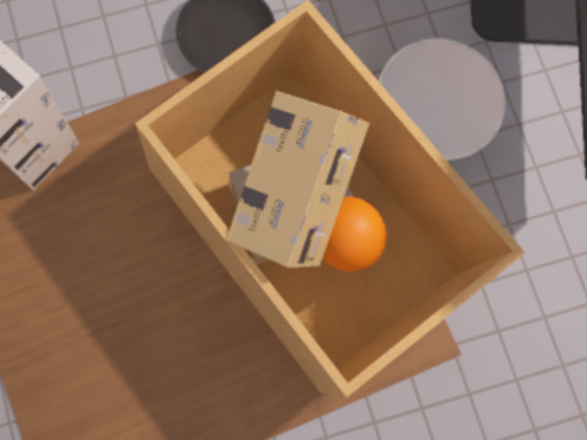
Checking: how far is the surface at <372, 222> from the surface at <324, 327>?
(A) 4.9 cm (B) 15.4 cm (C) 8.7 cm (D) 2.8 cm
-> B
Looking at this photo, what's the depth of the box seen at <296, 181>?
(A) 44.8 cm (B) 67.8 cm
-> B
Measure the bowl seen at <220, 24> to the surface at <206, 53>, straight line.
(A) 2.7 cm (B) 4.0 cm
-> B
What's the z-distance of the bowl seen at <220, 24> from the camera?
(A) 91.7 cm (B) 167.8 cm (C) 307.0 cm
-> A
